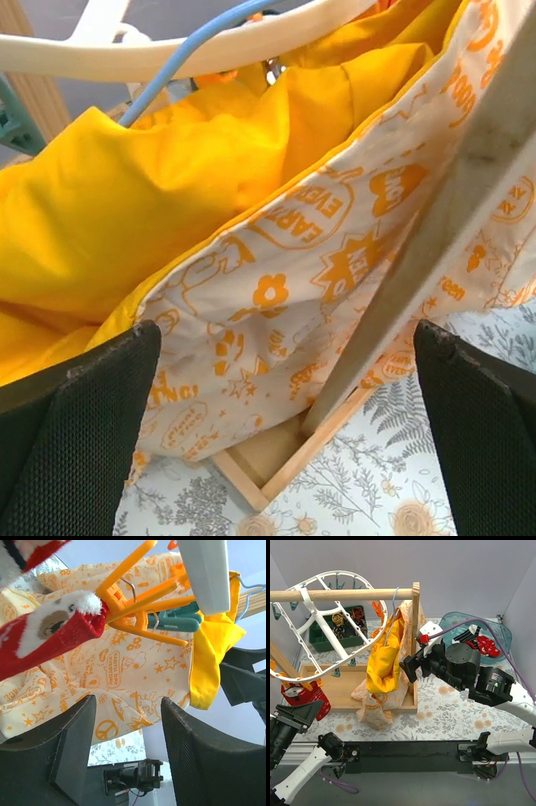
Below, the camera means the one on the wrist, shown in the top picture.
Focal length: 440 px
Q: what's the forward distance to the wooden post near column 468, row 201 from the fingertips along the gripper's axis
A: Approx. 22 millimeters
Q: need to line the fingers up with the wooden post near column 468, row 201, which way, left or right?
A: Right
